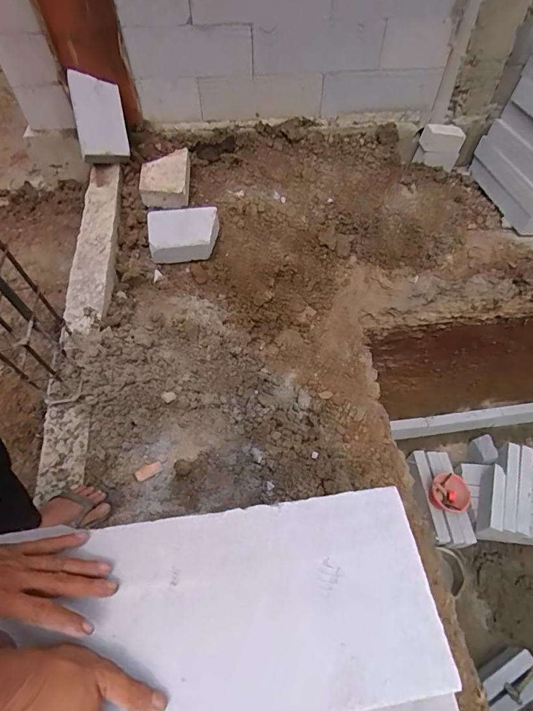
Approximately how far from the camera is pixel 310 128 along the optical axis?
1791mm

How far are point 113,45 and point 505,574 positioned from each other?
3.160 meters

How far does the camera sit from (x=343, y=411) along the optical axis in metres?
1.486

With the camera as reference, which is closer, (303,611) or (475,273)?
(303,611)

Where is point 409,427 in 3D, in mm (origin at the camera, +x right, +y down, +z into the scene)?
(937, 465, 2689)

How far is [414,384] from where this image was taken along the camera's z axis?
7.814 feet

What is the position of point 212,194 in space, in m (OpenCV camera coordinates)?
(-0.232, -0.694, 1.780)

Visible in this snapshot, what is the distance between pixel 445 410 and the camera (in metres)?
2.653

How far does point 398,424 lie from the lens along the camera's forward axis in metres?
2.658

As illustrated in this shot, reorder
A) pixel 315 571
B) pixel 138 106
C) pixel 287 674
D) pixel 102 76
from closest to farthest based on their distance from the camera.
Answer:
pixel 287 674, pixel 315 571, pixel 102 76, pixel 138 106

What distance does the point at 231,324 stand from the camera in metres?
1.548

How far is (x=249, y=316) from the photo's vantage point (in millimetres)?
1601

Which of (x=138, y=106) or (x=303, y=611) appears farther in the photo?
(x=138, y=106)

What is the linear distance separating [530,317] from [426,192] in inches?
30.48

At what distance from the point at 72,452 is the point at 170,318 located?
54.4 centimetres

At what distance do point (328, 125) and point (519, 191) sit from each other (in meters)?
0.868

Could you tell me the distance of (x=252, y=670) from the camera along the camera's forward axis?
0.394 m

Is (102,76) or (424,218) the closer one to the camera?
(102,76)

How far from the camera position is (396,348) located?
2.094m

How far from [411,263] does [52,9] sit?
5.417ft

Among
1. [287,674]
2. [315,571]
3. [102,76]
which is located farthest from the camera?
[102,76]

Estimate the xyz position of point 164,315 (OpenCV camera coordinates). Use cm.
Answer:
(-35.5, -13.8, 143.9)

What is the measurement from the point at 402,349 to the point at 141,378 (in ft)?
4.517
